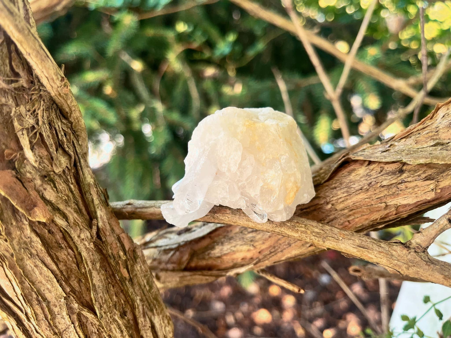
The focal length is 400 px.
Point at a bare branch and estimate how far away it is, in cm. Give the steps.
Pixel: (422, 64)
Opposite edges: (415, 123), (423, 4)
Size in pixels = √((423 - 415)² + (123 - 4)²) = 119 px
Physical size ≈ 9.0 cm
Distance = focal length · physical size / size in pixels = 400 · 9.0 / 119 = 30.3 cm
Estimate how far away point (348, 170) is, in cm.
25.7
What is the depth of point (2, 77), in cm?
21.0
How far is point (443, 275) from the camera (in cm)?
20.8
